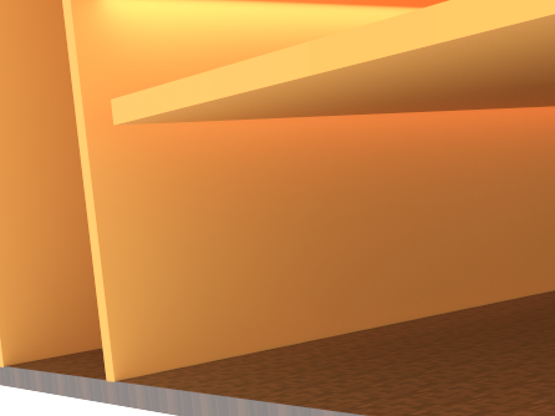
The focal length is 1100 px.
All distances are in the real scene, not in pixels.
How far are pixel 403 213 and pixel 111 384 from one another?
293 centimetres

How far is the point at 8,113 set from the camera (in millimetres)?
9540

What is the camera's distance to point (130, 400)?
756 cm

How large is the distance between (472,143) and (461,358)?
131 inches

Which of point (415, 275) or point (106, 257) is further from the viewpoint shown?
point (415, 275)

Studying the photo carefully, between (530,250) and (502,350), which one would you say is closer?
(502,350)

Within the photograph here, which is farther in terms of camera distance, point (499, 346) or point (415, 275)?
point (415, 275)

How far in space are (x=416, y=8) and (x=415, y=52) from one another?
4.60 metres

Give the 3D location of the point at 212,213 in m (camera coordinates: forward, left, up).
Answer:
(8.24, 0.48, -0.04)

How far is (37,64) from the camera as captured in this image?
9.72 meters

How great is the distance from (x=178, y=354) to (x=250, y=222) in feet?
3.75

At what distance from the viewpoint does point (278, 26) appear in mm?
8668

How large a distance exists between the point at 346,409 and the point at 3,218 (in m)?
4.69

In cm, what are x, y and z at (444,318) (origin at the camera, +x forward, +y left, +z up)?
(912, -140, -92)

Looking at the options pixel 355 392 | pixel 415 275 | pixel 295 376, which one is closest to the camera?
pixel 355 392

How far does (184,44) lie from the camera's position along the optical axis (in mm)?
8192

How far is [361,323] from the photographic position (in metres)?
8.96

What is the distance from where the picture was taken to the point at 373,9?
30.3ft

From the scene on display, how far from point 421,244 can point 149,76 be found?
2.81 metres

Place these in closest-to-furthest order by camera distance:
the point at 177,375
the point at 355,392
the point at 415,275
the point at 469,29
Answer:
the point at 469,29
the point at 355,392
the point at 177,375
the point at 415,275

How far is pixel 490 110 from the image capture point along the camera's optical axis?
32.7 feet

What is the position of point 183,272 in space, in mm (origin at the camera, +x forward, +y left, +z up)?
(8076, 672, -464)

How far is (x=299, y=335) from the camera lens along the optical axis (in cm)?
861
